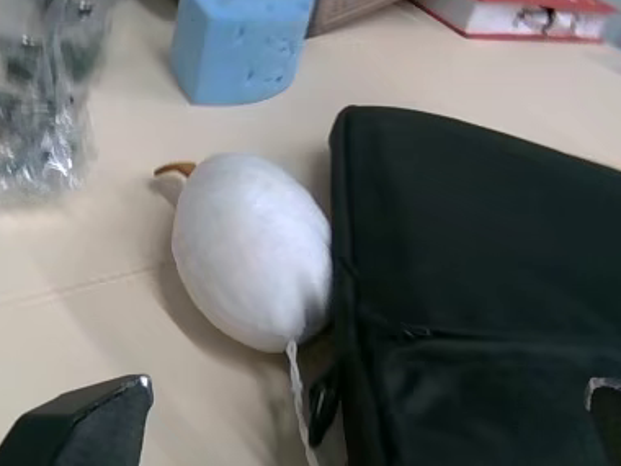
[INFO] measured depth of the dark bag @ (495, 453) (millimeters): 176
[INFO] the puffy white toy @ (252, 233) width, estimated (millimeters): 55
